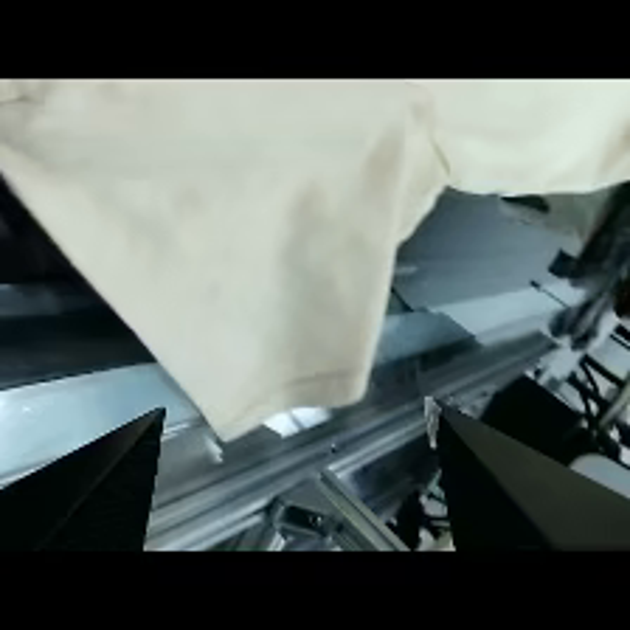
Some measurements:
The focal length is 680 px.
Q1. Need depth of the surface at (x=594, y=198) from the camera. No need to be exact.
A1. Around 615 mm.

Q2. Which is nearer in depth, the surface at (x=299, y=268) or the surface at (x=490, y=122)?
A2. The closer one is the surface at (x=299, y=268).

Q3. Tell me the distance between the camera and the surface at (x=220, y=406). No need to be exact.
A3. 294 mm.

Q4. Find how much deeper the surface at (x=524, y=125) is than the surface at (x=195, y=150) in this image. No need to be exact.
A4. That's about 150 mm.

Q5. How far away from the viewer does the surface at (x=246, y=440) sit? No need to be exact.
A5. About 358 mm.

